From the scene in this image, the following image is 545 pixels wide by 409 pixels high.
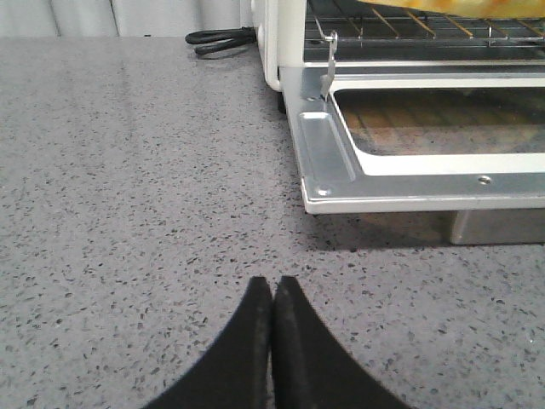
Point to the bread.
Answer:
(444,8)

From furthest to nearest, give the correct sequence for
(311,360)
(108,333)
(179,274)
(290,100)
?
(290,100) → (179,274) → (108,333) → (311,360)

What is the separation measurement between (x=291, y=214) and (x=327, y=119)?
0.06 meters

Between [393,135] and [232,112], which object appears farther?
[232,112]

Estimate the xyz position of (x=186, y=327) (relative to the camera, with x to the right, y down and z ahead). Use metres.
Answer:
(-0.034, 0.055, 0.167)

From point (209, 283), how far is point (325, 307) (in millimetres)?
52

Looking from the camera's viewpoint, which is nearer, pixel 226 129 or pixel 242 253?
pixel 242 253

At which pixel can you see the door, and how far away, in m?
[328,158], 0.203 m

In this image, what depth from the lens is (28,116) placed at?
343 millimetres

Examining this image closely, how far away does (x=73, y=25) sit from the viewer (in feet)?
1.81

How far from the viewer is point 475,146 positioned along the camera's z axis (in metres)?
0.28

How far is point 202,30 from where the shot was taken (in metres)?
0.56

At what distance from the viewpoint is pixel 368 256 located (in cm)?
19.9

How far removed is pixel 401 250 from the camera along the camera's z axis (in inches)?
7.90

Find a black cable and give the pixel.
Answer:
(220,38)

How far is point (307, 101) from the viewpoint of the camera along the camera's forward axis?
255 mm

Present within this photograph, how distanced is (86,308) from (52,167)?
0.13 meters

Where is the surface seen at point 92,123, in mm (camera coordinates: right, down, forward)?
(-140, -49, 328)

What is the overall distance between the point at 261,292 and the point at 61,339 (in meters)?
0.11

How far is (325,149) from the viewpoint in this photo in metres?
0.21
